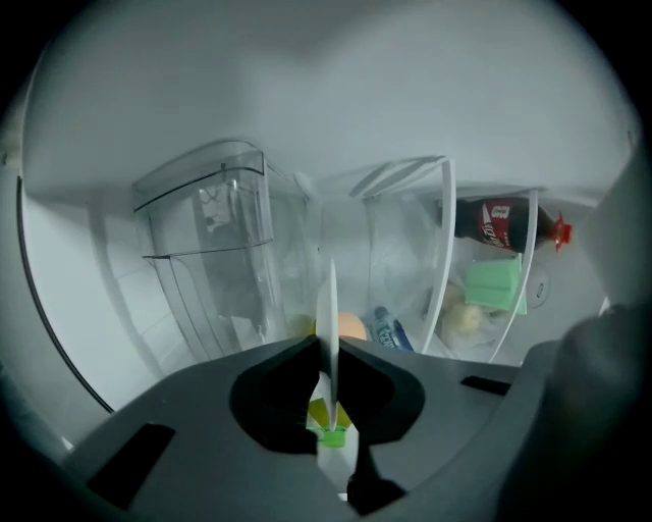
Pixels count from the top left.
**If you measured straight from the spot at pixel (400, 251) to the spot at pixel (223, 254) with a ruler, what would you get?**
around 431 mm

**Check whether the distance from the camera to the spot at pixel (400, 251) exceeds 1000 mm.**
no

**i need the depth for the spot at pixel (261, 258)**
around 113 mm

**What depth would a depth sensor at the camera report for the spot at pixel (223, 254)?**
around 99 mm

